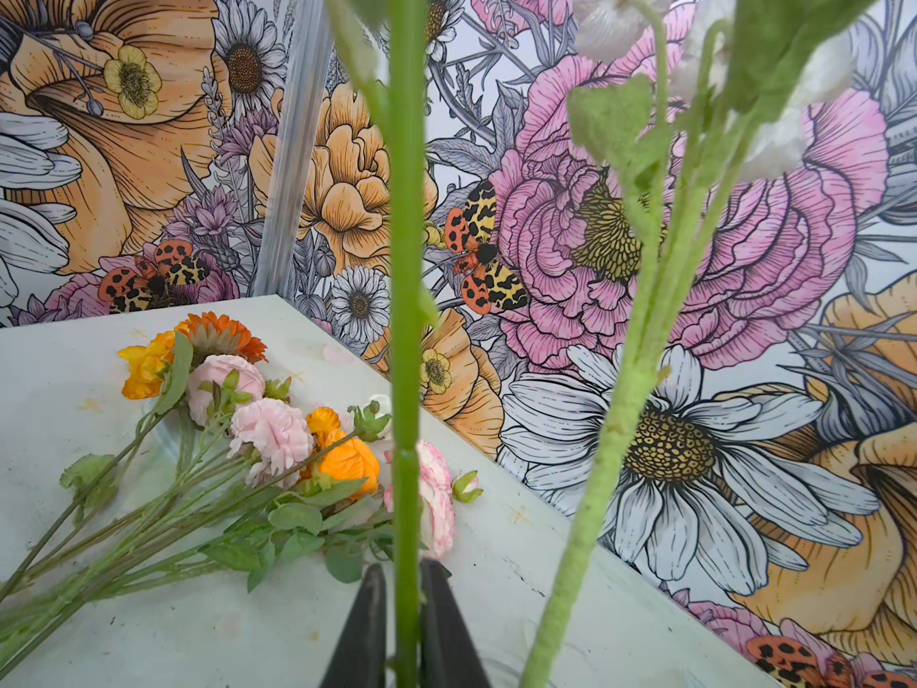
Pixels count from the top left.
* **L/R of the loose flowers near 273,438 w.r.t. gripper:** left
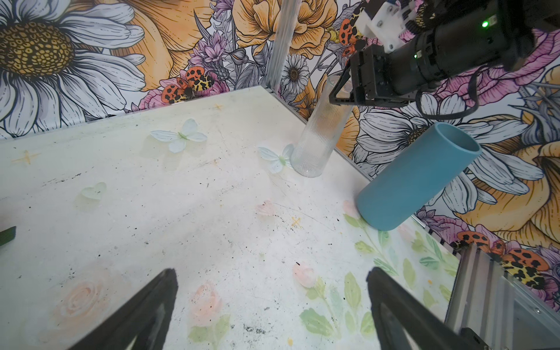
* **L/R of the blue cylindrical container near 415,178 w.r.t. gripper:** right
